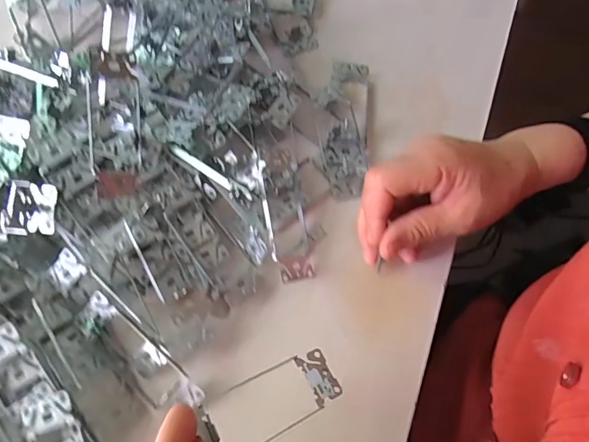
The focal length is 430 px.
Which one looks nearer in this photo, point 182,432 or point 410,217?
point 182,432

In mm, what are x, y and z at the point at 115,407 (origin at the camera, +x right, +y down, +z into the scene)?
(-125, 130, 299)

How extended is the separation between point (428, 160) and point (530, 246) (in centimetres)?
24.1

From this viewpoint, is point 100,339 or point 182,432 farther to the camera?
point 100,339

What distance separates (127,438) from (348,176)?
10.14 inches

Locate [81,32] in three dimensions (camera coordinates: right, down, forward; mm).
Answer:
(-201, -179, 408)

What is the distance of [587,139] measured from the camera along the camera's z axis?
321 millimetres

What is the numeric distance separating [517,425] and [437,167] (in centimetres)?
17.2

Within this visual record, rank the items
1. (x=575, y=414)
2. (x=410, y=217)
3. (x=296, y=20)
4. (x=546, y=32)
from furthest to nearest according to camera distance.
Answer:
(x=546, y=32) > (x=296, y=20) > (x=410, y=217) > (x=575, y=414)

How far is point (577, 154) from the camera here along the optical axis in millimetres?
319

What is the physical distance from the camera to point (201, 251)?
33.7 centimetres

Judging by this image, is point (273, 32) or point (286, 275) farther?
point (273, 32)

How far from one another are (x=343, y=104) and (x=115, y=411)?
30.1 centimetres

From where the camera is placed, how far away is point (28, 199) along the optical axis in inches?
12.32

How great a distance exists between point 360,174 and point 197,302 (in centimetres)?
16.8

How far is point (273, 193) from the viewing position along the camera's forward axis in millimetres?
355

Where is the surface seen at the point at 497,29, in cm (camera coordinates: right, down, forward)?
(32.3, -30.3, 67.8)

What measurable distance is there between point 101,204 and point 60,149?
0.051 m

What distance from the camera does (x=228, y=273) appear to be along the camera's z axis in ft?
1.110

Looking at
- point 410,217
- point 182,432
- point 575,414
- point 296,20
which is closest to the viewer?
point 575,414

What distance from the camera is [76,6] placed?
406mm

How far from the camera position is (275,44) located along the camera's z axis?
0.413m

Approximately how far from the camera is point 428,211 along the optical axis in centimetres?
30.4
